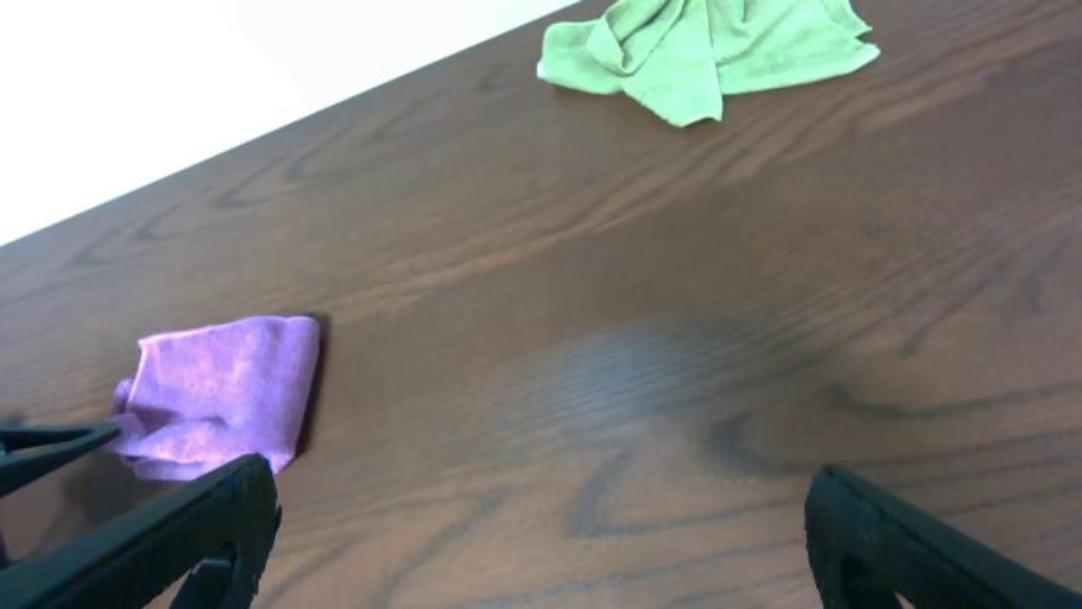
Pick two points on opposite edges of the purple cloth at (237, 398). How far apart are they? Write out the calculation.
Real size ≈ 15.5 cm
Opposite edges: (115, 398), (306, 398)
Apparent size = 306 - 115 = 191 px
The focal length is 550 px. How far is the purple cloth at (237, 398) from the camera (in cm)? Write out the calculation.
Depth = focal length * real size / apparent size = 550 * 15.5 / 191 = 44.6 cm
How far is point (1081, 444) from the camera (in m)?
0.28
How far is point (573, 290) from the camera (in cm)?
42.4
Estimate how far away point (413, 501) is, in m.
0.37
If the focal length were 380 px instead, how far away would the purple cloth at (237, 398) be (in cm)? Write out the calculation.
Depth = focal length * real size / apparent size = 380 * 15.5 / 191 = 30.8 cm
